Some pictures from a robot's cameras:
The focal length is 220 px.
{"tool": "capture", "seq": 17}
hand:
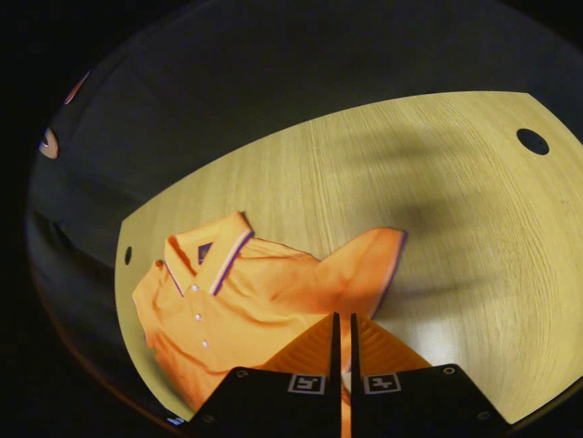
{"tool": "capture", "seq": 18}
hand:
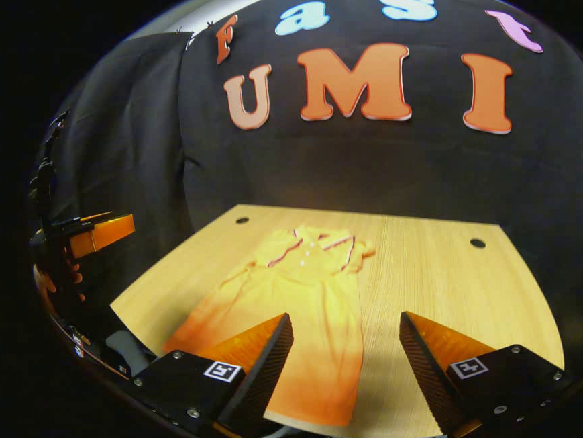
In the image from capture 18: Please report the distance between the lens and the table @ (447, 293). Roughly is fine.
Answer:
Somewhere near 32 centimeters.
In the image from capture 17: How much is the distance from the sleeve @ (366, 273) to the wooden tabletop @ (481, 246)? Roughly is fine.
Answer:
11 centimeters
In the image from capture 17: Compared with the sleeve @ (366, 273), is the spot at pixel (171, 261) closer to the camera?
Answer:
no
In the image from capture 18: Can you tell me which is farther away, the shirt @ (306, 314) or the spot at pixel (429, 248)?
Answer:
The spot at pixel (429, 248), by depth.
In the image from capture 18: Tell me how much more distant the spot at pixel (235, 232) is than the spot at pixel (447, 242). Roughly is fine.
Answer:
Around 24 centimeters deeper.
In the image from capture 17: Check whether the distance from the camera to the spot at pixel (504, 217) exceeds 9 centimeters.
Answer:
yes
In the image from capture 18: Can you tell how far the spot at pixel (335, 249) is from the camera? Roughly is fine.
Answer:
About 55 centimeters.
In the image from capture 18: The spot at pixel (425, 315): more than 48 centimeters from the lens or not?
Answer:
no
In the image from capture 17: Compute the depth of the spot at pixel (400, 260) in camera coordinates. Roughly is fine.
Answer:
Its depth is about 17 centimeters.
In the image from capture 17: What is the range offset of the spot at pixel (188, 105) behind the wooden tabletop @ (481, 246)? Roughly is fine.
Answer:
Estimated 12 centimeters.
